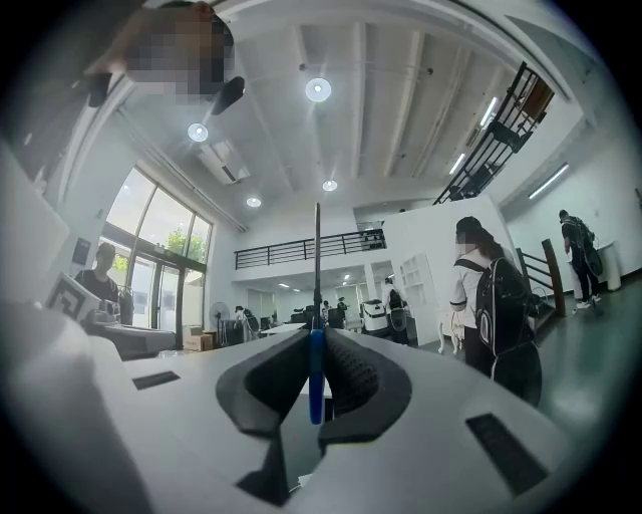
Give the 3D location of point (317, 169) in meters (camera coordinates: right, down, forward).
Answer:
(-0.059, -3.287, 5.453)

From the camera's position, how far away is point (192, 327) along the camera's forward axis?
10.266 feet

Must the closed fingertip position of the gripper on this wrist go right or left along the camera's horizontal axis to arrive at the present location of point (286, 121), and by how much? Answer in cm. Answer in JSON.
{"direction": "left", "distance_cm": 95.5}

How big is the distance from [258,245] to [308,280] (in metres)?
2.57

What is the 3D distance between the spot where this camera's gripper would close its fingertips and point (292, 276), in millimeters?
5601

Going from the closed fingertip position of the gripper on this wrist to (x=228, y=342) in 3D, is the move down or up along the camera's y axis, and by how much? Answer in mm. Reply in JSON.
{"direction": "down", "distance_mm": 2765}

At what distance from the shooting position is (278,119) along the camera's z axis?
349.1 centimetres

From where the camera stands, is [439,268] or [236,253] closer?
[439,268]

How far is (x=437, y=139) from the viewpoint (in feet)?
12.83

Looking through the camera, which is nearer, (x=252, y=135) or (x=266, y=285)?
(x=252, y=135)

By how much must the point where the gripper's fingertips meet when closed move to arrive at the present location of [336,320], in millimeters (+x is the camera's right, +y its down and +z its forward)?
(517, 1905, 4072)

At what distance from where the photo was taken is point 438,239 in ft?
7.87

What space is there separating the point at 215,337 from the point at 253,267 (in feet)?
9.18

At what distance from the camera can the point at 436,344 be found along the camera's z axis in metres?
2.19

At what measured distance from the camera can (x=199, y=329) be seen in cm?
330.8

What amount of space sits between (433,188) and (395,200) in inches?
84.56

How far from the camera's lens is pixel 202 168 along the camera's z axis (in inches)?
156.46

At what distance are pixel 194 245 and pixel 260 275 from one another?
2.54m

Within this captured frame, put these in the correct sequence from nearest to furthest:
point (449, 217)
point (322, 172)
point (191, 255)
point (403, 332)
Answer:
point (449, 217) < point (403, 332) < point (191, 255) < point (322, 172)

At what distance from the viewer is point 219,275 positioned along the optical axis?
4837mm

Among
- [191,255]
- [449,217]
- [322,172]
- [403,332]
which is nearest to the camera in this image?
[449,217]

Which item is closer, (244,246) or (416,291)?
(416,291)

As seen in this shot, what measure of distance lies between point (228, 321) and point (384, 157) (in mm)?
8286

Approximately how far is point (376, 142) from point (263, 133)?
3899mm

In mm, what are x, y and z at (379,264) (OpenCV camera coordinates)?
(2171, 393, 5192)

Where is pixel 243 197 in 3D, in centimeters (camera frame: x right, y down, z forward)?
(-329.3, -244.9, 597.4)

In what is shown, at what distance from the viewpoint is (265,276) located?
538.5 cm
